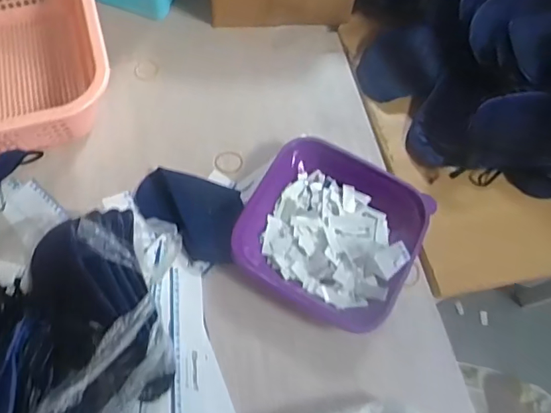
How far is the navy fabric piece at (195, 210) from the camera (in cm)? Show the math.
Opposite edges: (133, 194), (236, 221)
Actual size ≈ 12.3 cm
Size in pixels = √((236 − 133)² + (221 − 194)²) = 106 px
Focal length ≈ 500 px
Depth = focal length × actual size ÷ size in pixels = 500 × 12.3 ÷ 106 = 58.0 cm
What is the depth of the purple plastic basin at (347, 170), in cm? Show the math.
Opposite edges: (247, 200), (406, 279)
Actual size ≈ 20.1 cm
Size in pixels = √((406 − 247)² + (279 − 200)²) = 178 px
Depth = focal length × actual size ÷ size in pixels = 500 × 20.1 ÷ 178 = 56.5 cm
